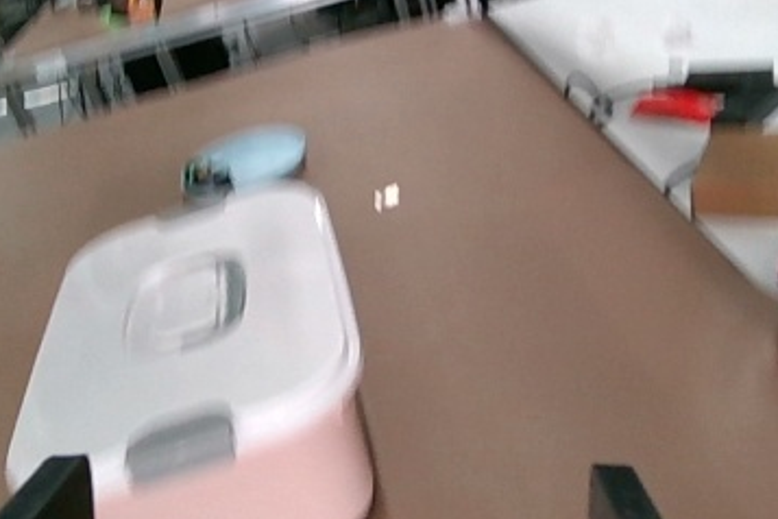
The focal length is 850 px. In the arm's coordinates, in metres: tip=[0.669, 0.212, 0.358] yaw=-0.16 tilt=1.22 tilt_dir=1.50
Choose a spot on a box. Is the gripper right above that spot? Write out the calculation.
Box: at (197, 365)
Where the gripper would land: below the picture
Offset right in the picture ≈ -0.181 m
Offset up in the picture ≈ 0.332 m
Picture right, in the arm's axes = (cos(yaw), sin(yaw)) = (cos(-0.16), sin(-0.16)) = (0.987, -0.159)
Picture up, in the arm's axes = (-sin(yaw), cos(yaw)) = (0.159, 0.987)
Move = offset right × picture right + offset up × picture up = -0.181 × (0.987, -0.159) + 0.332 × (0.159, 0.987) = (-0.126, 0.356) m
Target = tip + move = (0.669, 0.212) + (-0.126, 0.356) = (0.543, 0.568) m
Distance to move = √((-0.126)² + 0.356²) = 0.378 m
Lined up (within 0.02 m)? 0.378 ≥ 0.02, so no
